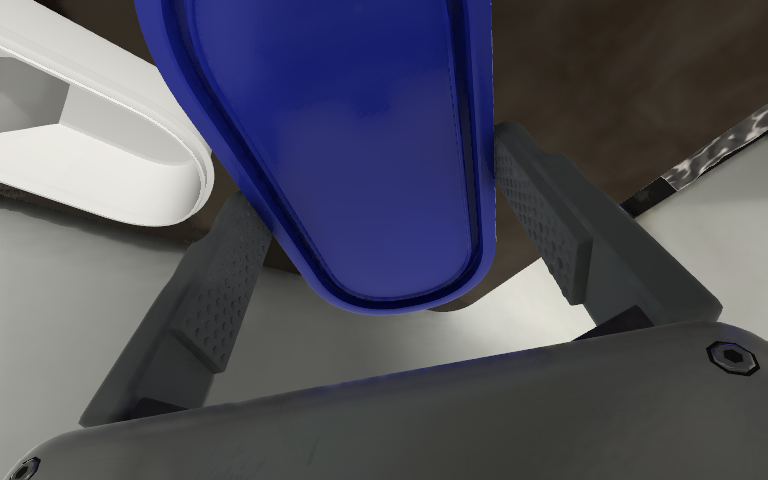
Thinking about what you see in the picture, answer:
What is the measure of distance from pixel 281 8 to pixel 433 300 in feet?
0.500

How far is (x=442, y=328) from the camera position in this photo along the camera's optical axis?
456mm

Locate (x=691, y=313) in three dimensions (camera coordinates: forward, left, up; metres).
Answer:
(0.056, -0.049, -0.012)

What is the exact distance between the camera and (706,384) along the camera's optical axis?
0.038m

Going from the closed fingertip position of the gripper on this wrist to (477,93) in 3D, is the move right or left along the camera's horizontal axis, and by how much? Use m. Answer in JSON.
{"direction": "right", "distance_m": 0.034}

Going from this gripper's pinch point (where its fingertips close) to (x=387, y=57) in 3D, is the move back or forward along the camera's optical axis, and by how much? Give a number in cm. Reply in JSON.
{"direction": "back", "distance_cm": 3.9}

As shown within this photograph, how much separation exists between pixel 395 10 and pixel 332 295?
13.3 centimetres

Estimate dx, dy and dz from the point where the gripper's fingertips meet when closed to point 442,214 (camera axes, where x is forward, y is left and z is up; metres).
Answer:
(0.011, -0.031, -0.013)

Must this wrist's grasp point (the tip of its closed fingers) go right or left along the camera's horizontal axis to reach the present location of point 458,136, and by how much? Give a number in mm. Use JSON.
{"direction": "right", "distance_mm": 31}

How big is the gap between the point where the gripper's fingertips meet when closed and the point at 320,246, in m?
0.042

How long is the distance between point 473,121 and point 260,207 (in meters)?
0.086

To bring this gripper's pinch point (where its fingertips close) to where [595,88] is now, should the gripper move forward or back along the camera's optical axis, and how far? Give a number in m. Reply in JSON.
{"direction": "forward", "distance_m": 0.085}

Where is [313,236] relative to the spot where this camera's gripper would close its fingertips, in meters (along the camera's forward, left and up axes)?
(0.015, 0.027, -0.023)

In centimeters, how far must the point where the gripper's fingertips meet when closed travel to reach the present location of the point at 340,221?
2.4

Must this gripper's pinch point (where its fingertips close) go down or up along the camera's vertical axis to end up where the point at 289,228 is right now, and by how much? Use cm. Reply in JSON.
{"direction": "down", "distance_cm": 1.9}

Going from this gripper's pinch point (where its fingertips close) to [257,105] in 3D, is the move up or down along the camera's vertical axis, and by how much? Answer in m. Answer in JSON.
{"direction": "up", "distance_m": 0.019}

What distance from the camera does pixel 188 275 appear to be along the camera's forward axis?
0.103 meters

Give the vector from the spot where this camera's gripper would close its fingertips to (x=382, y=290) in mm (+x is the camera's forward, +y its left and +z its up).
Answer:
(50, -4, -52)

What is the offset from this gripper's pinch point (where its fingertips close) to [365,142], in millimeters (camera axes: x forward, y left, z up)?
(-18, 2, 11)

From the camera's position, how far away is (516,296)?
0.595 metres
